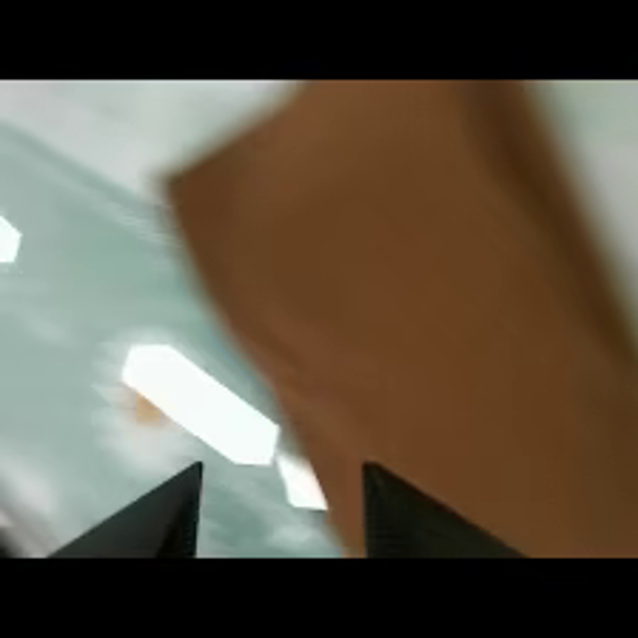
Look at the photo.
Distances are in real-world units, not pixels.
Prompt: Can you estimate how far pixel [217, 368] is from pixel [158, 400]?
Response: distance from pixel [158, 400] to pixel [217, 368] is roughly 74mm

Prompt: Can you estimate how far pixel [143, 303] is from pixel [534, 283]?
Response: distance from pixel [534, 283] to pixel [143, 303] is roughly 296mm

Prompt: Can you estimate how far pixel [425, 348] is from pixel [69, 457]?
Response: distance from pixel [69, 457] to pixel [425, 348] is roughly 375mm

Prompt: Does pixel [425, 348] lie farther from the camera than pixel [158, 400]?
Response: Nope

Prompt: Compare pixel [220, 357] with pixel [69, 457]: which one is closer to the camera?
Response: Checking pixel [220, 357] against pixel [69, 457], the one with less depth is pixel [220, 357].

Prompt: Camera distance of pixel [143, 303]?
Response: From the lens, pixel [143, 303] is about 502mm away.

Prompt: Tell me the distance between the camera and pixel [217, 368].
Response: The camera sees pixel [217, 368] at a depth of 461mm.

